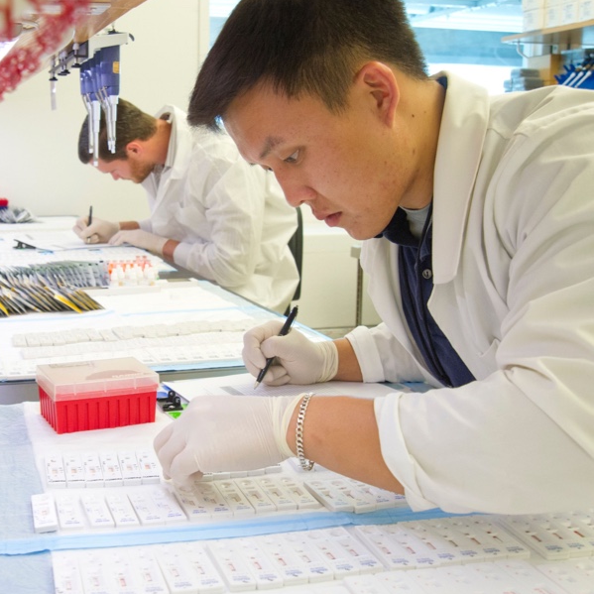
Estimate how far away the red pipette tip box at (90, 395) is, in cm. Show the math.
Edge pixels: (38, 395), (159, 384)
Physical size ≈ 19.9 cm
Size in pixels = √((159 − 38)² + (395 − 384)²) = 121 px
Focal length ≈ 800 px
Distance from the camera = focal length × physical size ÷ size in pixels = 800 × 19.9 ÷ 121 = 131.6 cm
